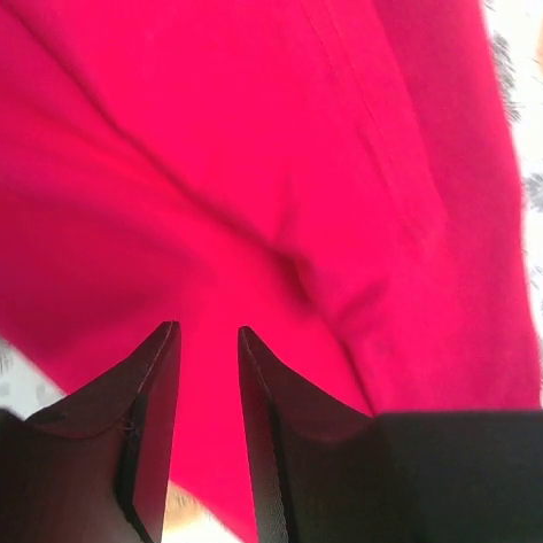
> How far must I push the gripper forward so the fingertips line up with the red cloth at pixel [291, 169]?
6.0 centimetres
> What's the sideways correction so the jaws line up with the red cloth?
right 3.2 centimetres
